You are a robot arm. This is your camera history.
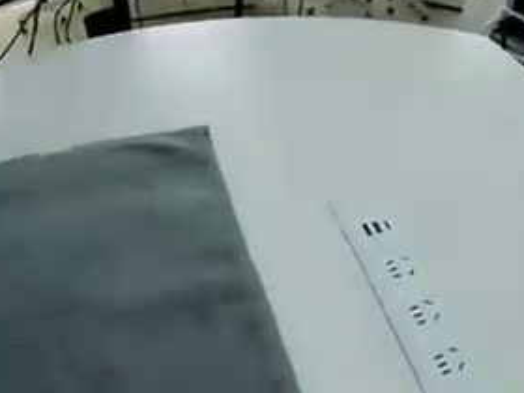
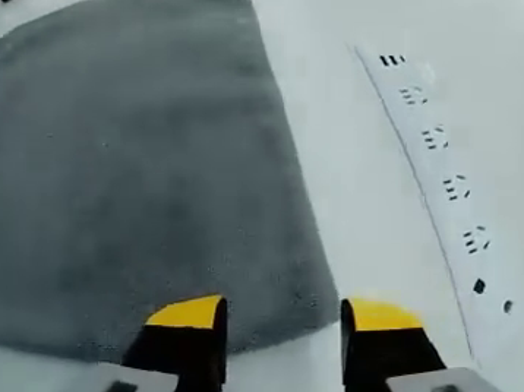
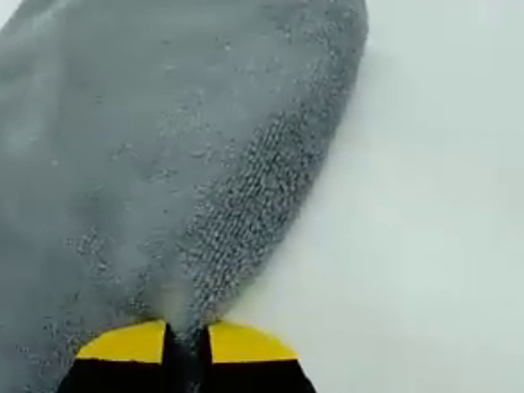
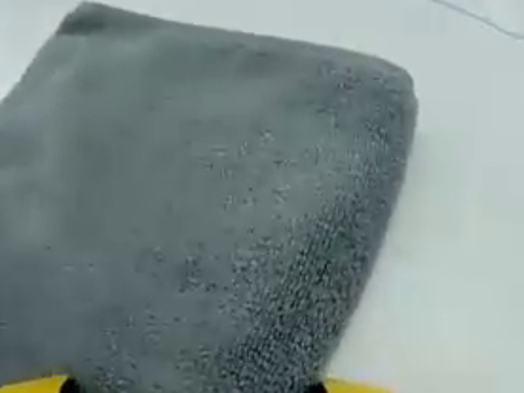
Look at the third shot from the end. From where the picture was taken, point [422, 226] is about 18.5 cm away.
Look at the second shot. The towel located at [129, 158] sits 20.1 cm from the camera.
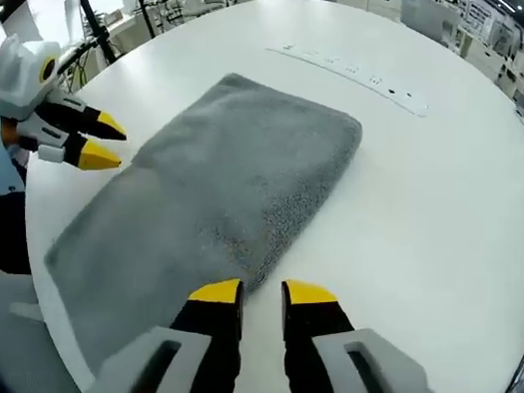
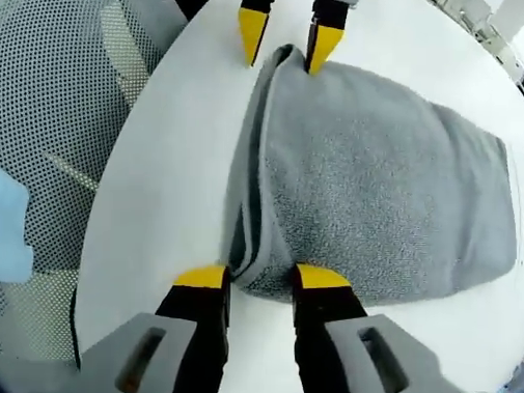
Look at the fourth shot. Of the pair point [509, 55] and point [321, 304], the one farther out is point [509, 55].
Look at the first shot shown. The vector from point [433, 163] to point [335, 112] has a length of 12.2 cm.
